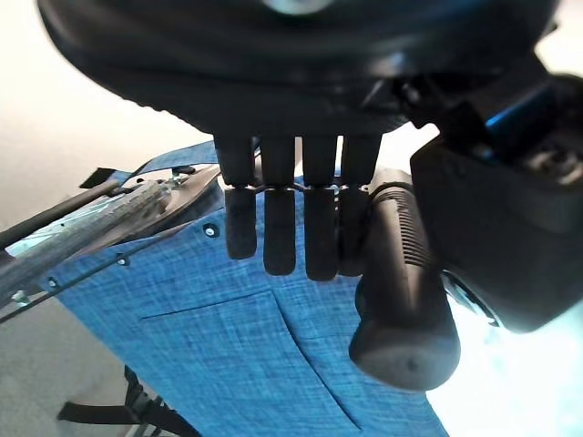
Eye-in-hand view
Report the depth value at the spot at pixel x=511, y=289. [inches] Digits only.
2.5
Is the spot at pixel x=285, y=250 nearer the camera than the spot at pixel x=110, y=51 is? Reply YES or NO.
NO.
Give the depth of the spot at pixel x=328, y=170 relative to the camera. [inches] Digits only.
4.4
